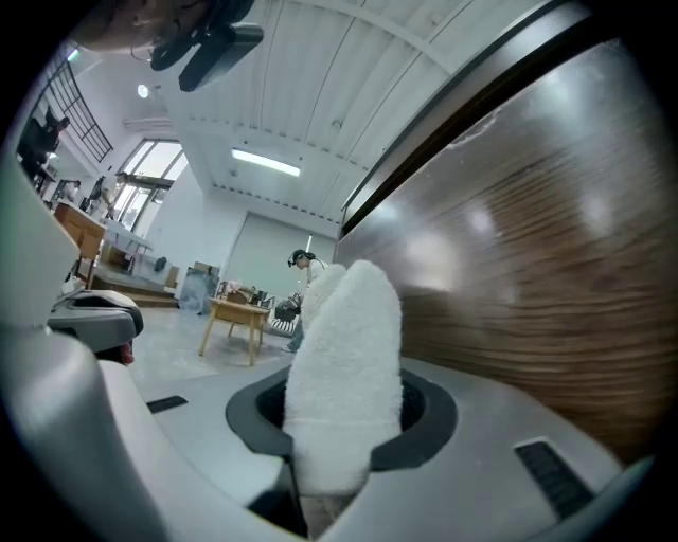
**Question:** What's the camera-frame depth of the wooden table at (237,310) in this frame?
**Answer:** 115.0 centimetres

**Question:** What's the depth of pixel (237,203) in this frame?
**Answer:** 359.6 centimetres

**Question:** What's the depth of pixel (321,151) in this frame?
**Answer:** 228.8 centimetres

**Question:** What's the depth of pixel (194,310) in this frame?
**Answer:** 237.3 centimetres

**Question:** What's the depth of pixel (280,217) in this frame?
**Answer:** 400.6 centimetres

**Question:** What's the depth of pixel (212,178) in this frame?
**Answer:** 298.3 centimetres

